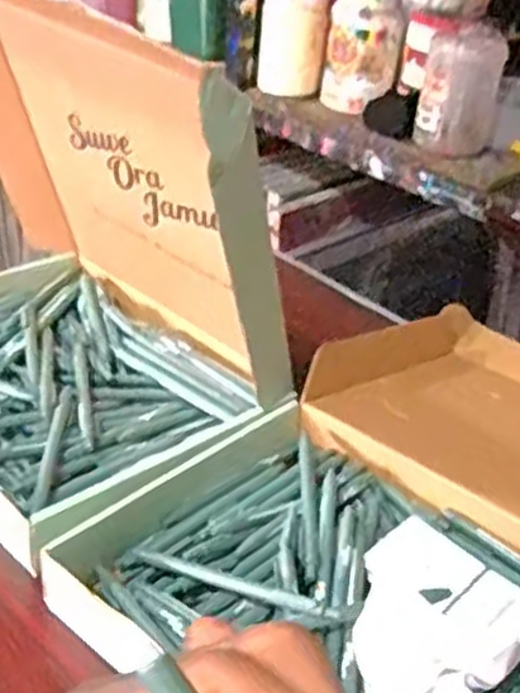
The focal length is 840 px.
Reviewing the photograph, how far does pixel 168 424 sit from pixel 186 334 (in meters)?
0.121

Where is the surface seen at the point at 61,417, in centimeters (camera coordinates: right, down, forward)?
(-14.9, 5.5, 63.0)

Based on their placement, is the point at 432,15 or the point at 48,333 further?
the point at 432,15

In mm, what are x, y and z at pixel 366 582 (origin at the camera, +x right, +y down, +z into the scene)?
(69, 152, 528)

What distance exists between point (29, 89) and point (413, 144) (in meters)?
0.524

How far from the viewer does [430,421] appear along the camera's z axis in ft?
2.324

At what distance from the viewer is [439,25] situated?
3.480ft

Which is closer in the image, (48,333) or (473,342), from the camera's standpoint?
(48,333)

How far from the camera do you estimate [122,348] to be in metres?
0.722

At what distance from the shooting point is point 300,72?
1.226 m

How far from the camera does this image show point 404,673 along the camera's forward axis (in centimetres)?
47.6

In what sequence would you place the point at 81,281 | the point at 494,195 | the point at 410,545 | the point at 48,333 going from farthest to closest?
the point at 494,195, the point at 81,281, the point at 48,333, the point at 410,545

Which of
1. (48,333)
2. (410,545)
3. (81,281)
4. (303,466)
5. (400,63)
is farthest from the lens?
(400,63)

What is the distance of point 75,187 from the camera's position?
788 millimetres

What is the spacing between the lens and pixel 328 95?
3.949 ft

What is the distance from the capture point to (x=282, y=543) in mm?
550

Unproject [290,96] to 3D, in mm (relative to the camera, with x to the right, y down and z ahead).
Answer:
(42, -344, 1231)

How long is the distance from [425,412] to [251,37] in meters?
0.719

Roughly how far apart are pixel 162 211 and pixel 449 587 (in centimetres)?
34.6

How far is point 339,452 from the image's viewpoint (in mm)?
647

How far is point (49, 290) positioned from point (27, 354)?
0.331 ft

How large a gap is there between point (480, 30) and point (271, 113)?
310 mm

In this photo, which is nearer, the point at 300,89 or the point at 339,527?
the point at 339,527
